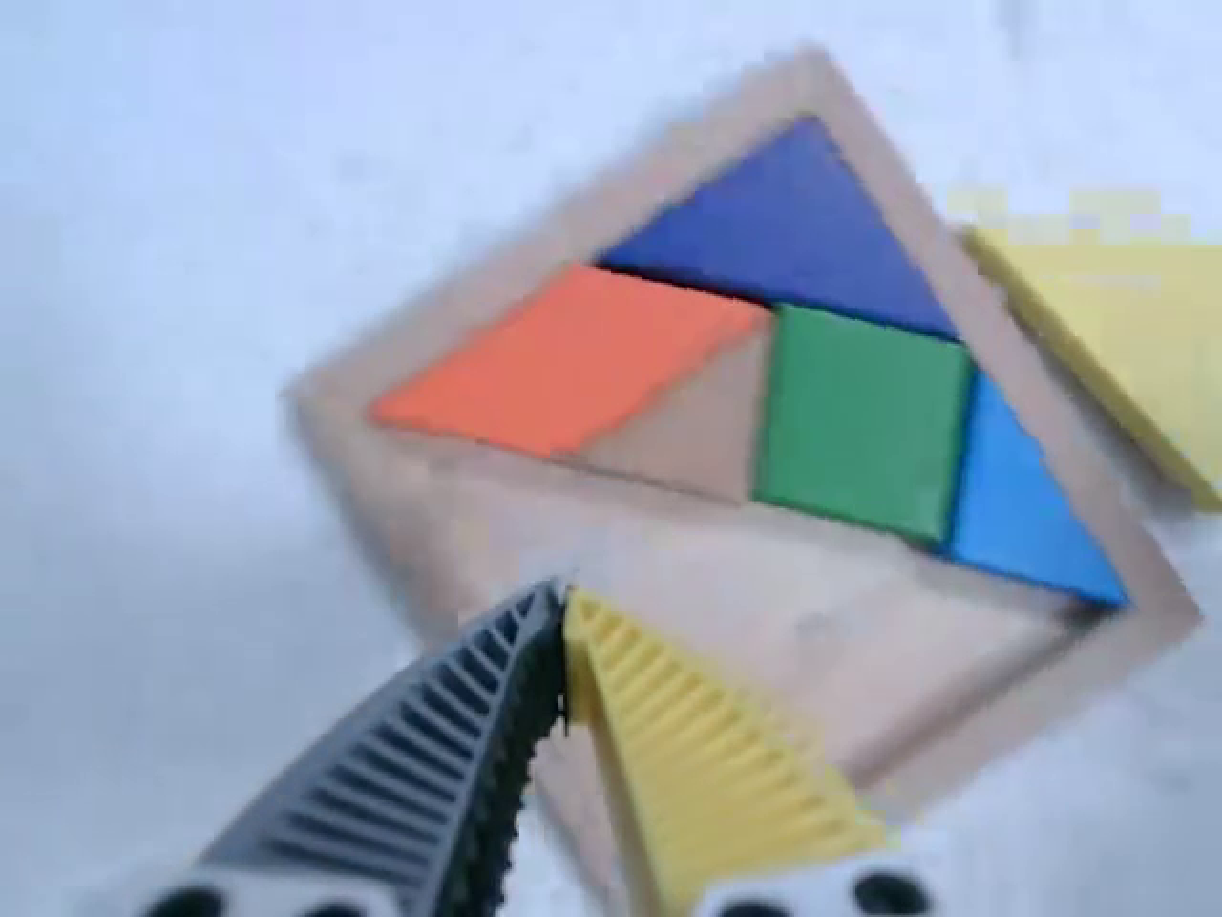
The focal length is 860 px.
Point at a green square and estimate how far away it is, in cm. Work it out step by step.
Position in the image: (860, 423)
Edge pixels: (765, 408), (965, 446)
Size in pixels = sqrt((965 - 765)^2 + (446 - 408)^2) = 204 px
Physical size: about 3.7 cm
Distance from the camera = focal length * physical size / size in pixels = 860 * 3.7 / 204 = 15.6 cm
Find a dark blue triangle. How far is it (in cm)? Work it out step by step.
Position in the image: (783, 230)
Edge pixels: (775, 303), (812, 119)
Size in pixels = sqrt((812 - 775)^2 + (303 - 119)^2) = 188 px
Physical size: about 3.4 cm
Distance from the camera = focal length * physical size / size in pixels = 860 * 3.4 / 188 = 15.6 cm
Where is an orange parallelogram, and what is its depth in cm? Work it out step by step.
Position in the image: (564, 362)
Edge pixels: (529, 300), (613, 432)
Size in pixels = sqrt((613 - 529)^2 + (432 - 300)^2) = 156 px
Physical size: about 2.8 cm
Distance from the camera = focal length * physical size / size in pixels = 860 * 2.8 / 156 = 15.4 cm
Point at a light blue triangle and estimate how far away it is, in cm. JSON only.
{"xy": [1022, 518], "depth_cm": 15.5}
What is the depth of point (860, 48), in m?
0.17
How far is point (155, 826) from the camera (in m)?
0.16
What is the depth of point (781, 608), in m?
0.16
